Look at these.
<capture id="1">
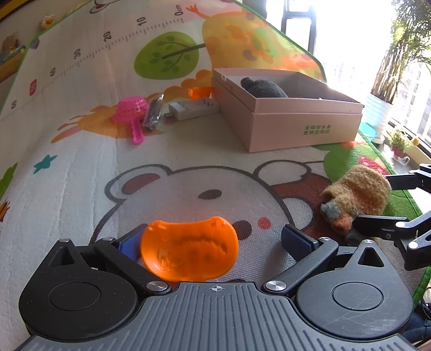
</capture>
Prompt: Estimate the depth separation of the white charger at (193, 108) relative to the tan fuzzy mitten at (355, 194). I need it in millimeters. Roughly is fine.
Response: 164

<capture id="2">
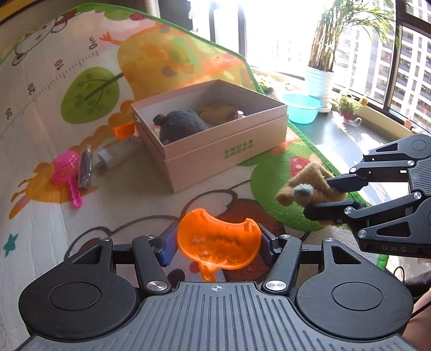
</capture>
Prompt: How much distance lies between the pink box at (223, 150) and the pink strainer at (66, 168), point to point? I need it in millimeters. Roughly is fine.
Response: 272

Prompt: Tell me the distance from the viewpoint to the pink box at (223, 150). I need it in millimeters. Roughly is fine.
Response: 252

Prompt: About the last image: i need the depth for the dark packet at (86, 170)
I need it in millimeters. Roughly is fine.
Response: 273

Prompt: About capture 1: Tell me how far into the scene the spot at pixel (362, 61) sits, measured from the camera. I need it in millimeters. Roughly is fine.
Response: 1615

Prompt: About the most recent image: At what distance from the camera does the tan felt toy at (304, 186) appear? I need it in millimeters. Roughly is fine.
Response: 174

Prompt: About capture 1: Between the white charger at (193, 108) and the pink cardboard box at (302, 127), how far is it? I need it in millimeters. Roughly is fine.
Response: 183

